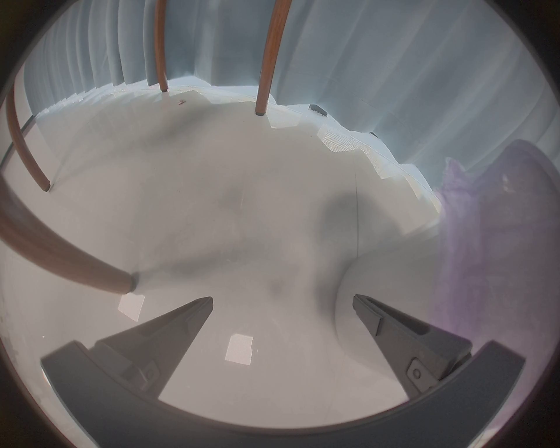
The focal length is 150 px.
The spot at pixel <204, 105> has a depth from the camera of 0.302 meters.
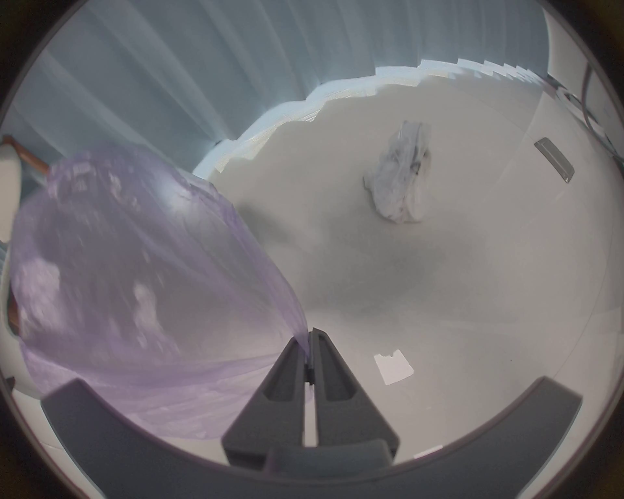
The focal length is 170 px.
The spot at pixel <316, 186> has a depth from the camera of 0.279 meters.
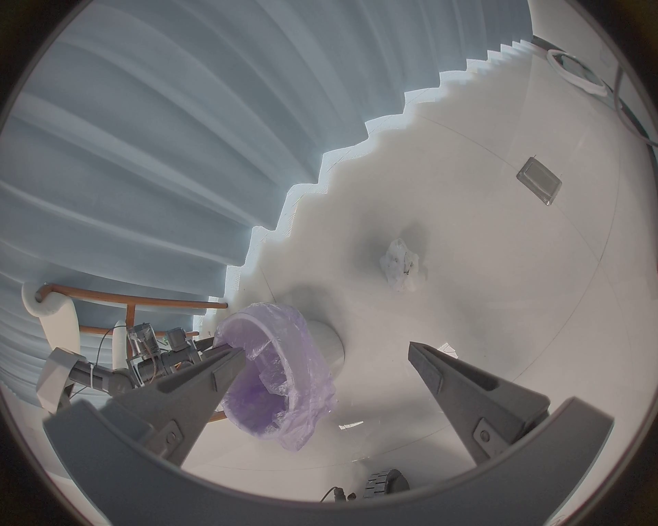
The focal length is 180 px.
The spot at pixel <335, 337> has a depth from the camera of 0.439 meters.
